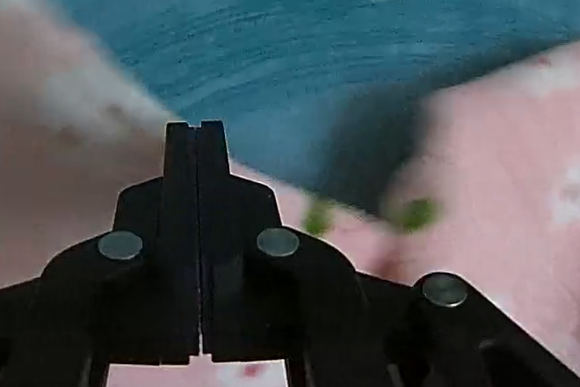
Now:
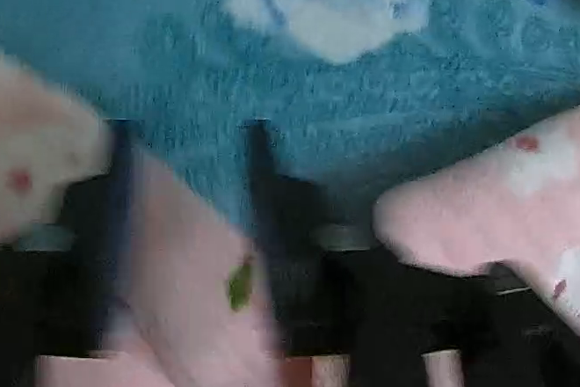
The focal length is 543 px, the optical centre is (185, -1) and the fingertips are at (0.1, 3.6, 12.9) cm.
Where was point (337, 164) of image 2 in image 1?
[380, 81]
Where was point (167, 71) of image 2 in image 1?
[241, 2]
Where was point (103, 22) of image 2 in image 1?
out of view
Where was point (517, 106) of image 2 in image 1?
[527, 45]
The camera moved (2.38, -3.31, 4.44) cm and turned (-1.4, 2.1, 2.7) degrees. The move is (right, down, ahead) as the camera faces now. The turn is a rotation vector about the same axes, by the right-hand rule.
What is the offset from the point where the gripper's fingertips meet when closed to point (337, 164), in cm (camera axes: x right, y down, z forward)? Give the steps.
In image 1: (380, 81)
Lens distortion: noticeable, but triangulation still works here
With the camera's turn undone = (380, 81) rotated by (1.4, -2.1, -2.7) degrees = (361, 58)
Disparity in y = 58 - 164 = -106 px
Pixels from centre = 58 - (-1) = 59 px
Depth = (focal length · move down - pixels from centre · move ahead) / disparity = (543 · (-3.31) - 59 · 4.44) / (-106) = (-1797.33 - 261.96) / (-106) = -2059.29 / (-106) = 19.4 cm
Right of the camera ≈ 5.8 cm
Down from the camera ≈ 6.2 cm
From the fingertips = (right, down, depth) - fingertips = (5.8, 6.2, 19.4) - (0.1, 3.6, 12.9) = (5.7, 2.6, 6.5) cm
Would closing now pinch that exact spot? no
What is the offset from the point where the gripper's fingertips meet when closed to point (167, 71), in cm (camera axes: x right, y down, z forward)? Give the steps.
In image 1: (241, 2)
Lens distortion: small
With the camera's turn undone = (241, 2) rotated by (1.4, -2.1, -2.7) degrees = (221, -13)
Disparity in y = -13 - 71 = -84 px
Pixels from centre = -13 - (-1) = -12 px
Depth = (focal length · move down - pixels from centre · move ahead) / disparity = (543 · (-3.31) - (-12) · 4.44) / (-84) = (-1797.33 - (-53.28)) / (-84) = -1744.05 / (-84) = 20.8 cm
Right of the camera = (x - centre x) · depth / focal length = (167 - 185) · 20.8 / 543 = -0.7 cm
Down from the camera = (y - centre y) · depth / focal length = (71 - (-1)) · 20.8 / 543 = 2.8 cm
From the fingertips = (right, down, depth) - fingertips = (-0.7, 2.8, 20.8) - (0.1, 3.6, 12.9) = (-0.8, -0.8, 7.9) cm
Would closing now pinch that exact spot? no
